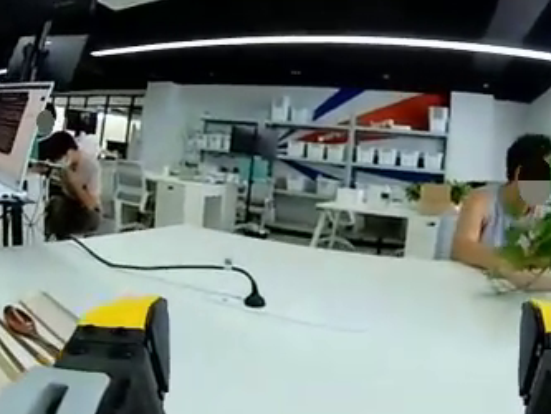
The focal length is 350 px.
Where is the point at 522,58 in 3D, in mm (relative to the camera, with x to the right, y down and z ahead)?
(3023, -1776, 3240)

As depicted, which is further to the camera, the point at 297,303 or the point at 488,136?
the point at 488,136

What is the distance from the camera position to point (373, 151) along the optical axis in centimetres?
472.0

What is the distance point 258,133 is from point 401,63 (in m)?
2.25

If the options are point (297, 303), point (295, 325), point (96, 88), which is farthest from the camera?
point (96, 88)

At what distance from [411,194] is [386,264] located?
232.4cm

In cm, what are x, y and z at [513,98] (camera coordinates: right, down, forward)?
(338.6, -147.8, 396.9)

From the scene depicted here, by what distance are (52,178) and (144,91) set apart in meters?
3.84

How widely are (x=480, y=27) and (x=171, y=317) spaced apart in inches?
148.87

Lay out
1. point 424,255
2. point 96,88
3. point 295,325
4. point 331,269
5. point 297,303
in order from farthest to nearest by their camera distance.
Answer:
point 96,88 → point 424,255 → point 331,269 → point 297,303 → point 295,325

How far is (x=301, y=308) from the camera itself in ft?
2.00

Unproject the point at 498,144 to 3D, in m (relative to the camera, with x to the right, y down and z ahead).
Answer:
(3.067, -0.784, 4.057)

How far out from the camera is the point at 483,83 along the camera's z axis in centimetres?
420.4

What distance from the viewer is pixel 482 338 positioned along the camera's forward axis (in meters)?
0.46

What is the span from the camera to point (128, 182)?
11.377ft

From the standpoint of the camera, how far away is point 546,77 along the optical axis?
321.6cm

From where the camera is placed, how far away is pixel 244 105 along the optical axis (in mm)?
5354

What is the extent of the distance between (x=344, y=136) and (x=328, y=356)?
4.72 m

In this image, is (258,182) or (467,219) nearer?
(467,219)

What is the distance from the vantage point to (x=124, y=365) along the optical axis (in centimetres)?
8.1

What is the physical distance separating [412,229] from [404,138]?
7.976ft

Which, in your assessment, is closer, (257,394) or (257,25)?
(257,394)

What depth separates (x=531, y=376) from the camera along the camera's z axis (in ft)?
0.24
